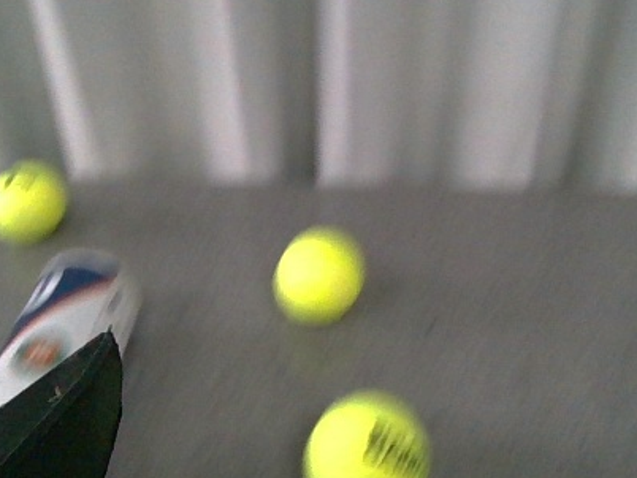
- Along the approach direction, how far is the tennis ball near (368, 447) past the fingertips?
- That'd be 5.8 in.
- From the gripper's perspective, how far above or below its aim is the tennis ball near (368, 447)?
- I'd say 7.9 in down.
